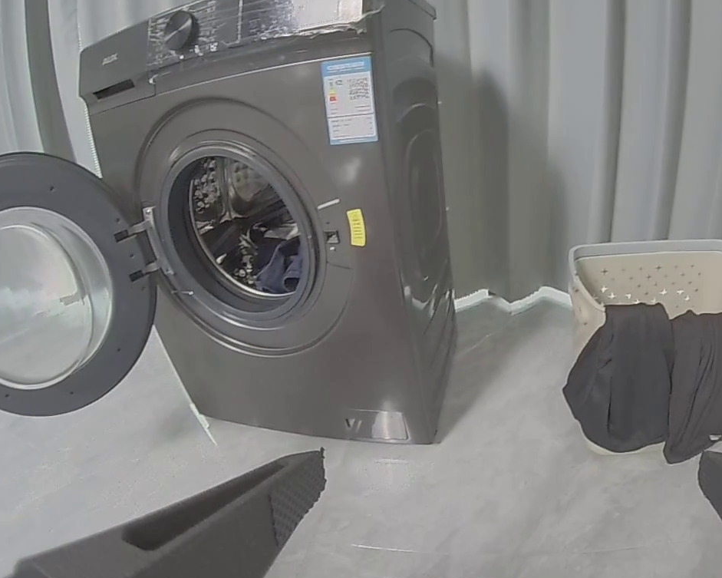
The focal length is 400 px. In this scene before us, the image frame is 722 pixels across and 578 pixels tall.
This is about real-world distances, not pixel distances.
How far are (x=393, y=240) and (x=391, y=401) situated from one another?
0.324m

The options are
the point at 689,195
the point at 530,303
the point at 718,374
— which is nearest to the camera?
the point at 718,374

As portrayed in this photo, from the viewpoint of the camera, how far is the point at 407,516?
0.673 m

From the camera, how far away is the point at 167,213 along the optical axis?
2.367 ft

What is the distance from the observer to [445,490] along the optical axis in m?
0.700

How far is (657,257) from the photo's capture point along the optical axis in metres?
0.643

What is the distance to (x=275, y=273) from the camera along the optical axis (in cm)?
88.0

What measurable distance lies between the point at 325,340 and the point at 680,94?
1.050m

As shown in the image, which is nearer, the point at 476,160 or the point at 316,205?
the point at 316,205

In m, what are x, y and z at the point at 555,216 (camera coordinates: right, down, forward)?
(0.560, -0.214, 1.052)

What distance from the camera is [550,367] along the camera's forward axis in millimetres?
911

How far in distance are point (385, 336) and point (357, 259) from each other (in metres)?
0.142

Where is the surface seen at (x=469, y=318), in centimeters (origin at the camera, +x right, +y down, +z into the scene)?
(32.6, 9.1, 118.5)

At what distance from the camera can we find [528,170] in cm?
98.3

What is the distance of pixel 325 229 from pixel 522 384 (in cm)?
60.0

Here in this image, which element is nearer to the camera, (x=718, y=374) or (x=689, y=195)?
(x=718, y=374)

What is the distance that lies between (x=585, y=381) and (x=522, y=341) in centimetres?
51.0

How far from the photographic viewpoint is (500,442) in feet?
2.487

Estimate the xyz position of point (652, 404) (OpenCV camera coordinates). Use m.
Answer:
(0.418, 0.186, 0.475)

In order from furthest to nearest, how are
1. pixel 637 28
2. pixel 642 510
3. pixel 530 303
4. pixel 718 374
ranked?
pixel 530 303 → pixel 637 28 → pixel 642 510 → pixel 718 374

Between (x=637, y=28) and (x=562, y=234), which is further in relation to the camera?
(x=562, y=234)

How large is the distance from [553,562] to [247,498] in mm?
659

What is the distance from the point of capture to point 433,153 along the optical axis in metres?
0.771
